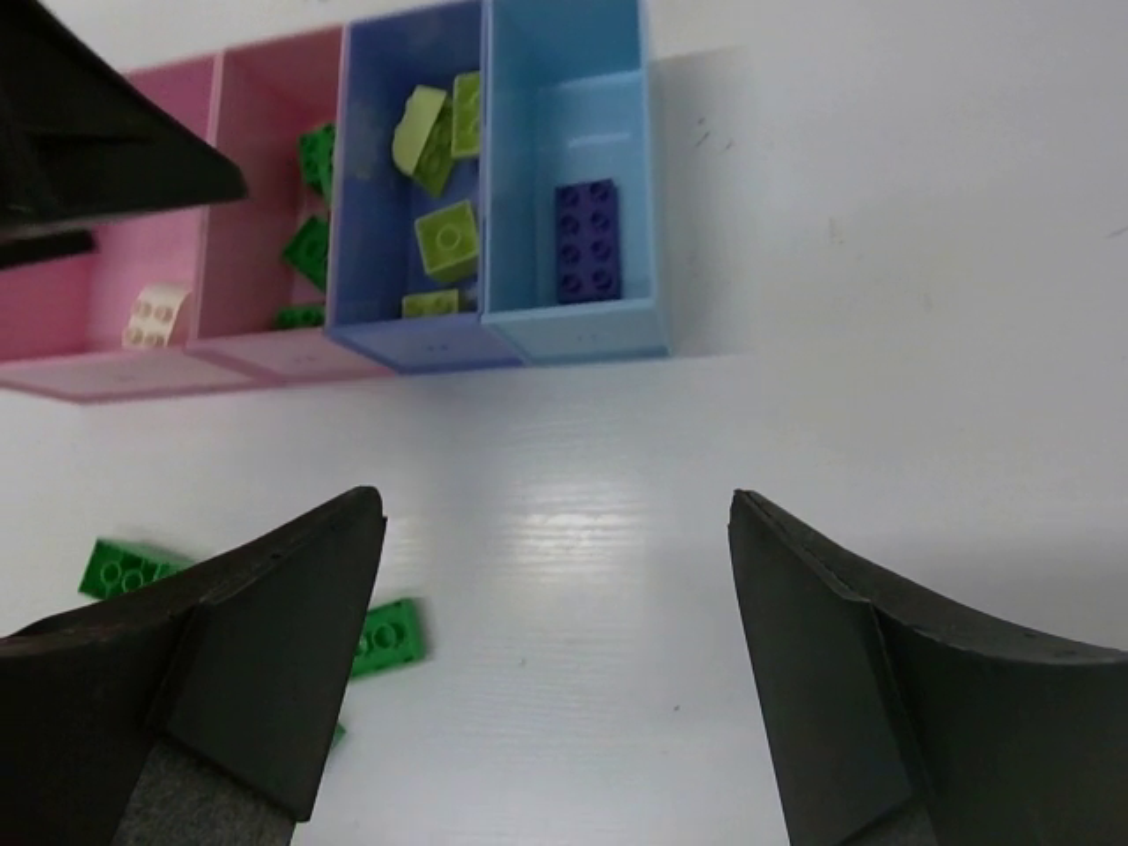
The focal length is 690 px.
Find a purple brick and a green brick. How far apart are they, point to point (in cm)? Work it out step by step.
Purple brick: at (589, 265), depth ≈ 34.9 cm
Green brick: at (445, 233), depth ≈ 35.9 cm
Difference across the image ≈ 7.7 cm
Depth difference = 35.9 − 34.9 = 1.0 cm
Distance = √(difference across the image² + depth difference²) = √(7.7² + 1.0²) = 7.8 cm
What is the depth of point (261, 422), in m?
0.392
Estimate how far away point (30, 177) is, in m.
0.182
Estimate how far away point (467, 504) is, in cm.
35.5
